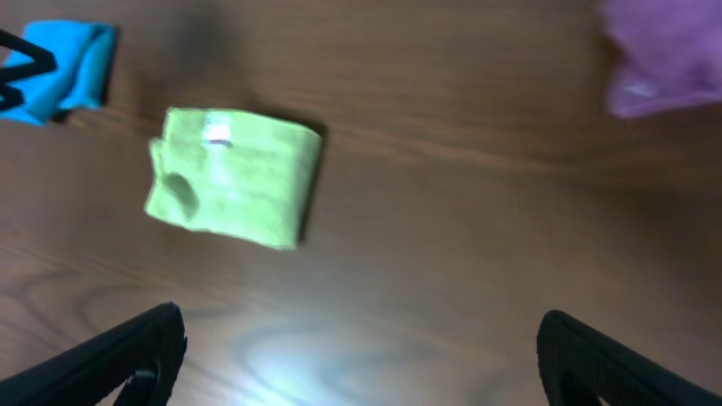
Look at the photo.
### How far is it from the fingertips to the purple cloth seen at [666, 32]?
~0.420 m

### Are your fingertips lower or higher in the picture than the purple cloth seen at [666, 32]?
lower

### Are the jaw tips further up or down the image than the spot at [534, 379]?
up

